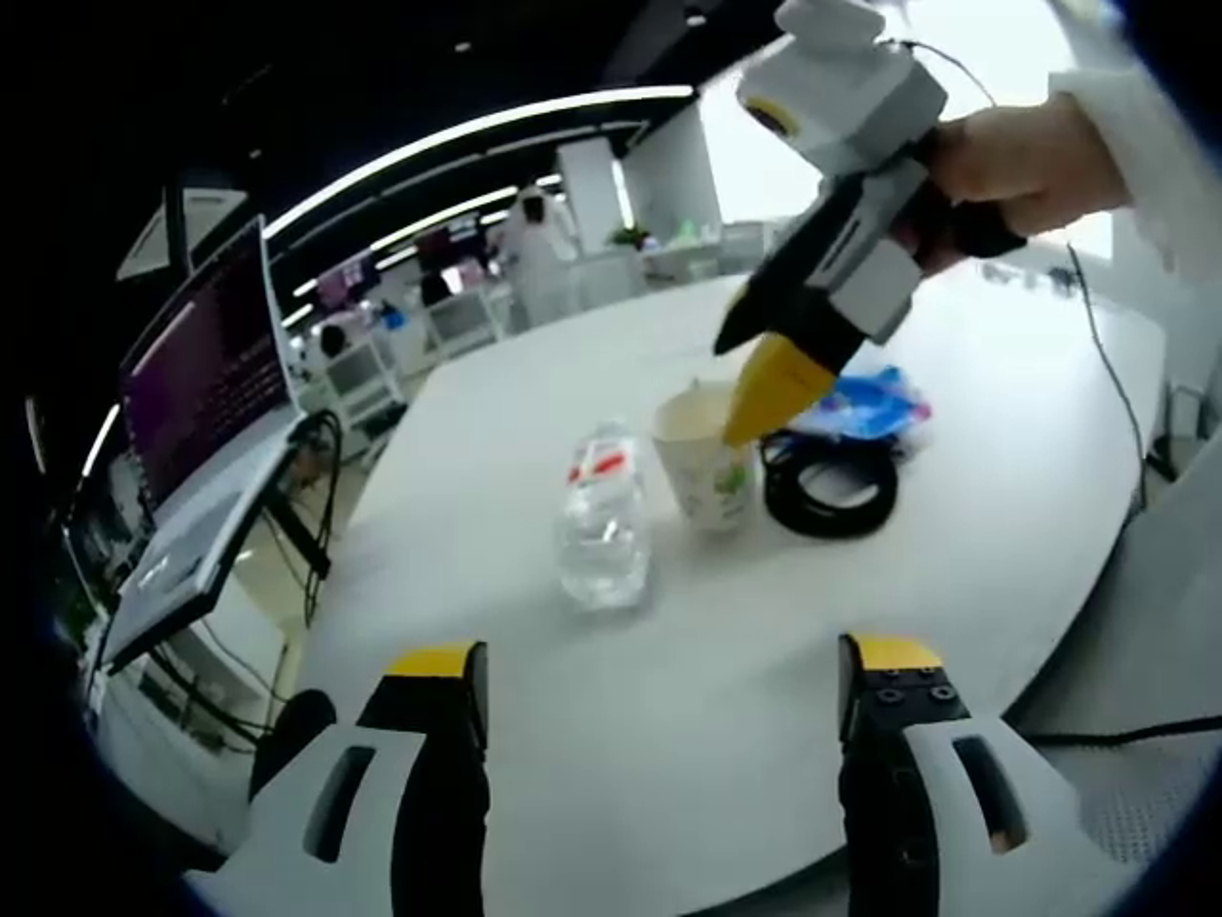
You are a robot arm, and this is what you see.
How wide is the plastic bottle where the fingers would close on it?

About 54 millimeters across.

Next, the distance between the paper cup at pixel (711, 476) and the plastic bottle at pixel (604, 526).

Approximately 71 millimeters.

